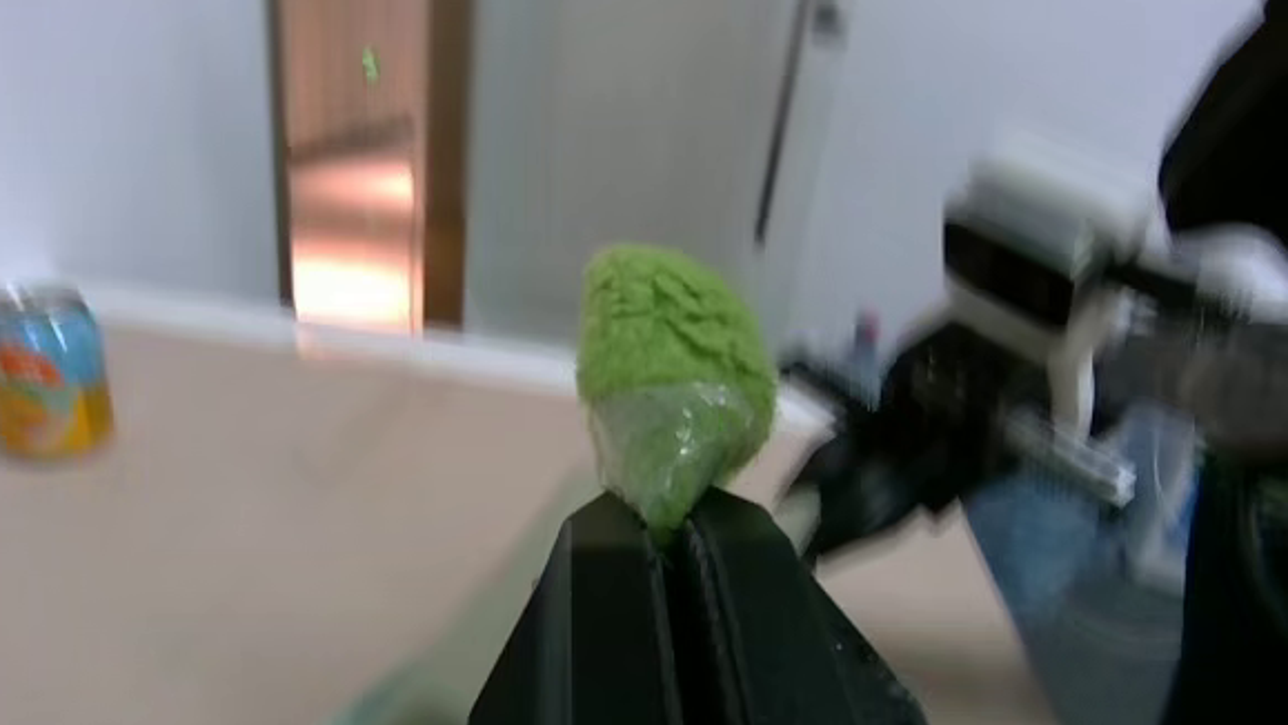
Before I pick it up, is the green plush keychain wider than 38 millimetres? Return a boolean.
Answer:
False
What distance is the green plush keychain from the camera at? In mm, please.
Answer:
About 89 millimetres.
